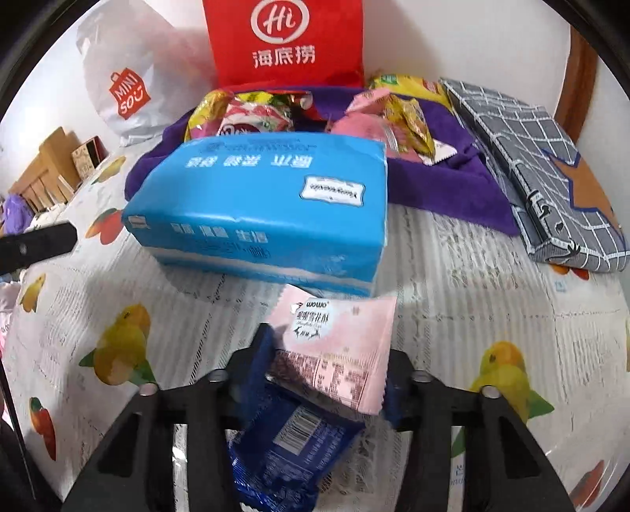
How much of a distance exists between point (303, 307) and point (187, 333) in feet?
0.246

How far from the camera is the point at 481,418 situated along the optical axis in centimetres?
5.2

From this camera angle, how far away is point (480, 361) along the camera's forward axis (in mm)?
109

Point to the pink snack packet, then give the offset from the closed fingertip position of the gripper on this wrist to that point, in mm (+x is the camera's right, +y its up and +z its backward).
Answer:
[339,346], offset (7, 5, 35)

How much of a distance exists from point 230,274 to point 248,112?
0.152 meters

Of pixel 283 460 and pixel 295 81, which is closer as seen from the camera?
pixel 283 460

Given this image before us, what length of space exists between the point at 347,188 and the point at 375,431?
11.4cm

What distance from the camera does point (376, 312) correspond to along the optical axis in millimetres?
99

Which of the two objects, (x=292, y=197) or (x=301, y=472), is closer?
(x=301, y=472)

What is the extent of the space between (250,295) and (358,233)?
0.262 feet

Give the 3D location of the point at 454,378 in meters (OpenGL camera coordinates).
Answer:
(0.073, -0.060, -0.106)

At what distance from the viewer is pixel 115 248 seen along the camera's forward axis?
6.72 inches

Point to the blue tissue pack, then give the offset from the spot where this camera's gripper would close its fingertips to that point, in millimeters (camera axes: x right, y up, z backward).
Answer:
(268, 204), offset (-23, 63, 29)

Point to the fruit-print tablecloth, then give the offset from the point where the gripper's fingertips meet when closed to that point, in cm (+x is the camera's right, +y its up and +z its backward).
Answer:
(453, 283), offset (8.5, 2.6, -1.0)

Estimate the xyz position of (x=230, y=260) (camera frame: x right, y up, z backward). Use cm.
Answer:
(-4.8, 0.4, -12.7)

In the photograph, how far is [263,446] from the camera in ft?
0.251

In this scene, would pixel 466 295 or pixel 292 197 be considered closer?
pixel 292 197

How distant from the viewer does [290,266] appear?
0.389 feet

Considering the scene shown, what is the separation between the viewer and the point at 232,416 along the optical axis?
0.060 meters

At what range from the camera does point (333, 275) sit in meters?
0.117
